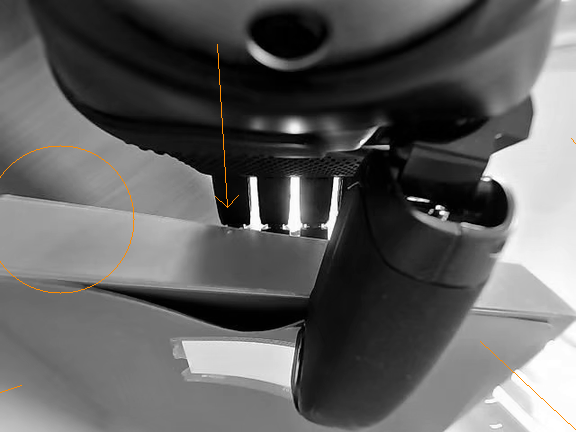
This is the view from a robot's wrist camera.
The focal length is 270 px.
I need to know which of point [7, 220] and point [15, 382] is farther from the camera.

Point [15, 382].

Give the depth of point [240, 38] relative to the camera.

About 4.1 cm.

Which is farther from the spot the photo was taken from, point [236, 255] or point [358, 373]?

Point [236, 255].

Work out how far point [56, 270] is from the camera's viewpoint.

About 9.6 cm.

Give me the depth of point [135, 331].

About 11.0 cm.

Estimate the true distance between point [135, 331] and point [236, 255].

About 5.1 cm.

